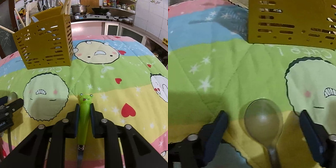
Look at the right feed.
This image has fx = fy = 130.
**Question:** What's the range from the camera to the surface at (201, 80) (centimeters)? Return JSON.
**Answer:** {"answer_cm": 14.2}

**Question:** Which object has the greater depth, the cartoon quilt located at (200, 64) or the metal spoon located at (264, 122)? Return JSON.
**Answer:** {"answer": "cartoon quilt"}

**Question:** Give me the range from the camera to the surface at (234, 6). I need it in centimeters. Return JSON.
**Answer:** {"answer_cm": 23.2}

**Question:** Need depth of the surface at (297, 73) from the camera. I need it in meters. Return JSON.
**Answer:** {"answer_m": 0.145}

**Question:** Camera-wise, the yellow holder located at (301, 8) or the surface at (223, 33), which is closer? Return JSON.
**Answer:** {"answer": "yellow holder located at (301, 8)"}

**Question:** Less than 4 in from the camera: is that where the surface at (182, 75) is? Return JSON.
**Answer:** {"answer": false}

